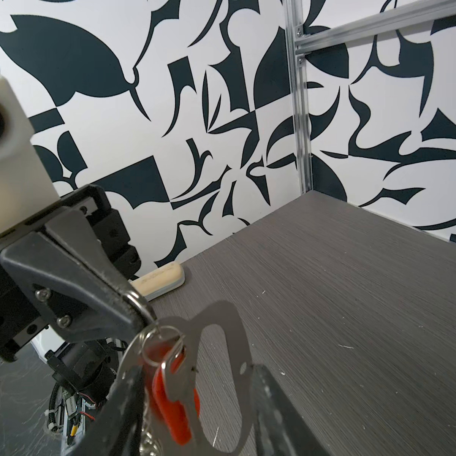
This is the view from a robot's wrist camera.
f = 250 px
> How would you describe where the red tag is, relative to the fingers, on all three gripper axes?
Estimate: 0.9 centimetres left, 1.8 centimetres down and 0.0 centimetres forward.
